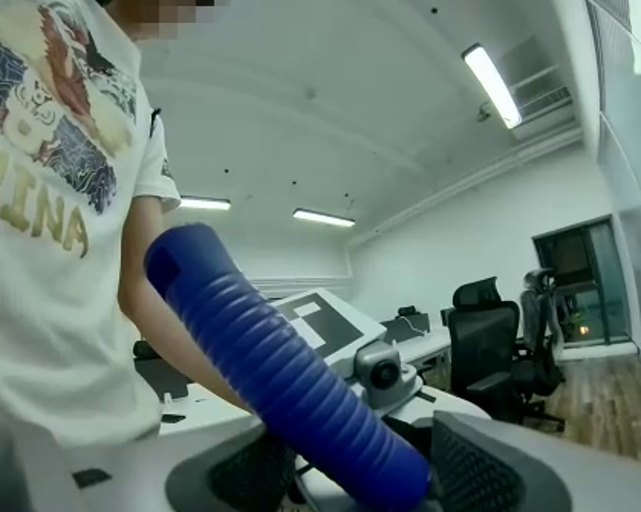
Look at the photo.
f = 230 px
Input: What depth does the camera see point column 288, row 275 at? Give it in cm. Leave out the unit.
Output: 470.5
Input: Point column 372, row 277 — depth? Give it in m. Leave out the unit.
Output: 5.080
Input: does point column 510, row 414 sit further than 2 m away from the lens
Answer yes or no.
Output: no
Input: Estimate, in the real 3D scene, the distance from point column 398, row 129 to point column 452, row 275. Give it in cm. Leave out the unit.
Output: 251.4
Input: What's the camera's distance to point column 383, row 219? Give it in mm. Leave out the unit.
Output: 4869
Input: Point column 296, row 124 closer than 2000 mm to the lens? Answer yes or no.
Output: no
